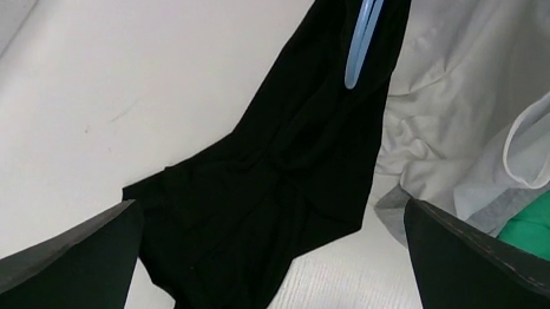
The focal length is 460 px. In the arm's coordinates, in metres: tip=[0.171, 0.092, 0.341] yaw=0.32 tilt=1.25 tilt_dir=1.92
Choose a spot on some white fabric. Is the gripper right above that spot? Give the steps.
White fabric: pixel (490, 92)
Spot straight below the gripper: (302, 293)
Gap right in the image: about 0.193 m
Gap up in the image: about 0.188 m
Image right, in the arm's axes = (cos(yaw), sin(yaw)) = (cos(0.32), sin(0.32)) = (0.949, 0.315)
Image up, in the arm's axes = (-sin(yaw), cos(yaw)) = (-0.315, 0.949)
Move = gap right * image right + gap up * image up = 0.193 * (0.949, 0.315) + 0.188 * (-0.315, 0.949) = (0.124, 0.239) m
Target = tip + move = (0.171, 0.092) + (0.124, 0.239) = (0.295, 0.331) m
Distance to move = sqrt(0.124^2 + 0.239^2) = 0.269 m
Lined up (within 0.02 m)? 0.269 >= 0.02, so no
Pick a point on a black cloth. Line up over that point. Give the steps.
Black cloth: pixel (280, 188)
Spot straight below the gripper: (302, 293)
Gap right in the image: about -0.021 m
Gap up in the image: about 0.105 m
Image right, in the arm's axes = (cos(yaw), sin(yaw)) = (cos(0.32), sin(0.32)) = (0.949, 0.315)
Image up, in the arm's axes = (-sin(yaw), cos(yaw)) = (-0.315, 0.949)
Move = gap right * image right + gap up * image up = -0.021 * (0.949, 0.315) + 0.105 * (-0.315, 0.949) = (-0.053, 0.093) m
Target = tip + move = (0.171, 0.092) + (-0.053, 0.093) = (0.118, 0.185) m
Distance to move = sqrt((-0.053)^2 + 0.093^2) = 0.107 m
Already lined up (within 0.02 m)? 0.107 >= 0.02, so no
